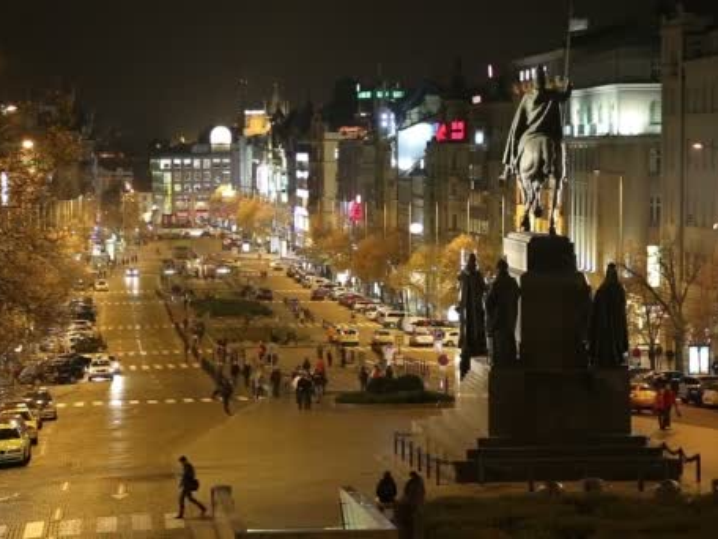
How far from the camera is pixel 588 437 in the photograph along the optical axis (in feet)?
120

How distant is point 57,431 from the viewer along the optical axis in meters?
60.5

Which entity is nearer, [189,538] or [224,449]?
[189,538]

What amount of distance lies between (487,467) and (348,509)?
4377mm

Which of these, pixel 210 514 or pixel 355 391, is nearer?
pixel 210 514

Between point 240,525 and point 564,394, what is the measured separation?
248 inches

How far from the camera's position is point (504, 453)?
36.4 meters

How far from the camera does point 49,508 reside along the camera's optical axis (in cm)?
4091

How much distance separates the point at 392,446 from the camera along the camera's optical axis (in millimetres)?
45348

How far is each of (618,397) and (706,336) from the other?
40922 mm

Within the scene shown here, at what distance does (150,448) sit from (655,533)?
91.7 feet

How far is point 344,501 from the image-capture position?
34.0m

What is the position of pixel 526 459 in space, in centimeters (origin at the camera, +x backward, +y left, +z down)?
(-3639, -284, 321)

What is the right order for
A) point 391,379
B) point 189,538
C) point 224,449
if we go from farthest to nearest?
point 391,379
point 224,449
point 189,538

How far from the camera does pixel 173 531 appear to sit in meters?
36.6

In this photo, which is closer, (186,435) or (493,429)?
(493,429)

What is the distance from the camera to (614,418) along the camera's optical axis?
121ft

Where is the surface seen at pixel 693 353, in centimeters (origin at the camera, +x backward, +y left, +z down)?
(-7994, -1243, 313)

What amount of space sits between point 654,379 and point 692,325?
564 inches

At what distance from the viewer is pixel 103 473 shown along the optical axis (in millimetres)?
47003

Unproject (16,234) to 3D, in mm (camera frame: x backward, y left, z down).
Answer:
(-40249, 6418, -664)

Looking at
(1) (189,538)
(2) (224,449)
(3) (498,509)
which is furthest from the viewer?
(2) (224,449)

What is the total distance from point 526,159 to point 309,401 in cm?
2241
